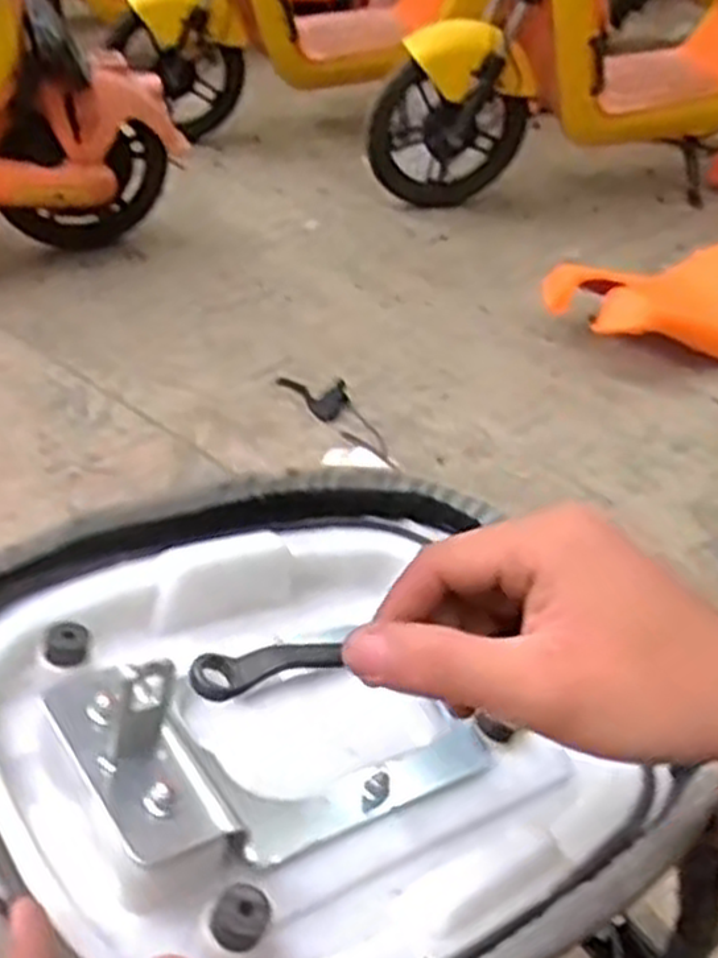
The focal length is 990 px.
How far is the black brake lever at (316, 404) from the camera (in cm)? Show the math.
Edge pixels: (279, 376), (332, 422)
Actual size ≈ 11.7 cm
Size in the image = √((332 - 279)² + (422 - 376)²) = 70 px
Depth = focal length · actual size / size in the image = 990 · 11.7 / 70 = 165.5 cm
